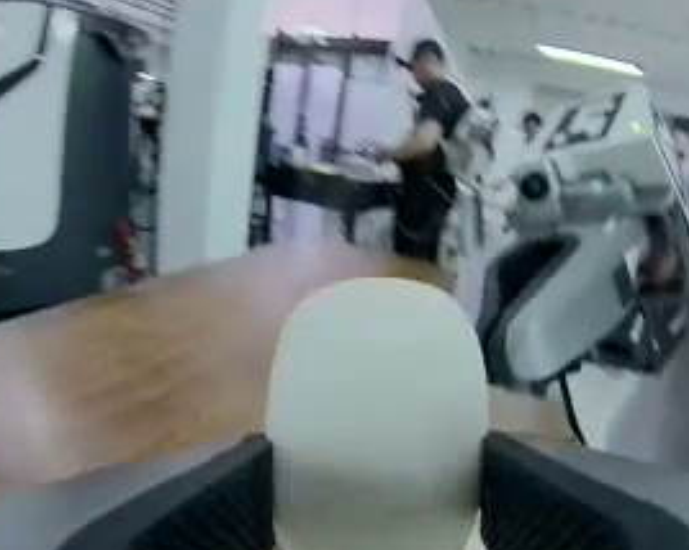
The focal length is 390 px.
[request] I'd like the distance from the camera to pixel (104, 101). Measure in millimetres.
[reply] around 1195 mm
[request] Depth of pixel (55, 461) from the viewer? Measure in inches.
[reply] around 9.6 in
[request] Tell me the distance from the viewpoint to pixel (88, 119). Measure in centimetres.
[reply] around 116.1 cm
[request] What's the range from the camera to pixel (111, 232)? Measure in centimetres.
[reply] around 137.4 cm
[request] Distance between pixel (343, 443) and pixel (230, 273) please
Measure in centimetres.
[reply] around 63.4 cm
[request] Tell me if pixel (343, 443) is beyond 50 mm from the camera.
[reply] yes
